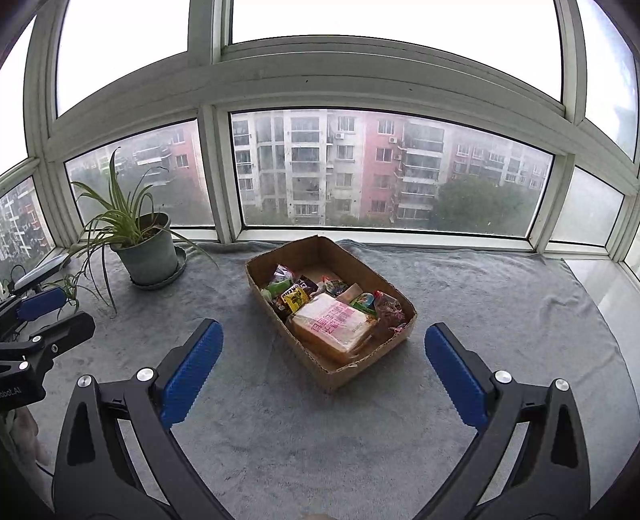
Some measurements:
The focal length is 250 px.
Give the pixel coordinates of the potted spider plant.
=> (x=148, y=256)
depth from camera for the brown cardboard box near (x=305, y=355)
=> 293 millimetres
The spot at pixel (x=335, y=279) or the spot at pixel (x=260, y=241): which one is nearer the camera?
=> the spot at pixel (x=335, y=279)
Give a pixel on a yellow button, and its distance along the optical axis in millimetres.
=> not in view
